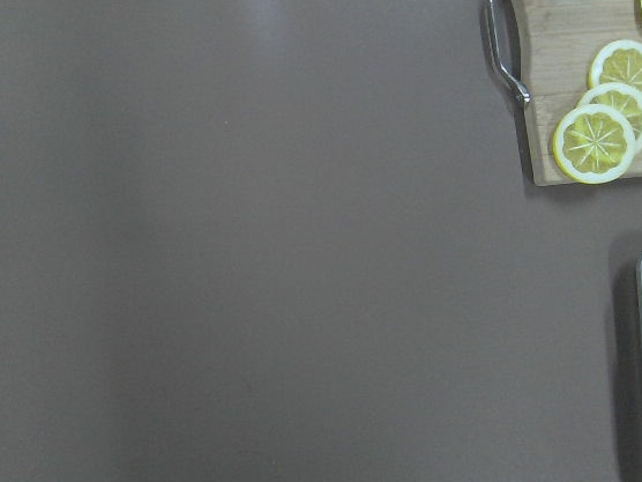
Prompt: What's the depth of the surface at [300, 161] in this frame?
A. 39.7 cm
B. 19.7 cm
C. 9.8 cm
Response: A

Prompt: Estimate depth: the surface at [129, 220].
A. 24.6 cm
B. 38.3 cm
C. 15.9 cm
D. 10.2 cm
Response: B

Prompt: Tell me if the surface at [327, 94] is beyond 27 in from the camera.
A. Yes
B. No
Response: B

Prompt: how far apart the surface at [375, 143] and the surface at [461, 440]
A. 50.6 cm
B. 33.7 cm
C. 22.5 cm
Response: C

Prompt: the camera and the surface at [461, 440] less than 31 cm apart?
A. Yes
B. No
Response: B

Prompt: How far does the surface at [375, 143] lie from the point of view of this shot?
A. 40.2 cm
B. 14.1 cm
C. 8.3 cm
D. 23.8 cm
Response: A

